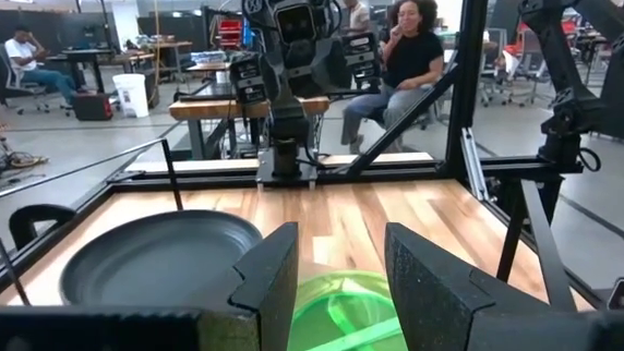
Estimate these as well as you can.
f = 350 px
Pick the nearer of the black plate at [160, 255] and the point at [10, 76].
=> the black plate at [160, 255]
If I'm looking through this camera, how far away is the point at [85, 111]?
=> 486.0 cm
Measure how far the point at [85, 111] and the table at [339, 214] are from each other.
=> 535.0 cm
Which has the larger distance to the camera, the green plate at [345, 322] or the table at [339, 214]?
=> the table
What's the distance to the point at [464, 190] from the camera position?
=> 74.8 cm
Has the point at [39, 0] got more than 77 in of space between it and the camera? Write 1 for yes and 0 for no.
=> 1
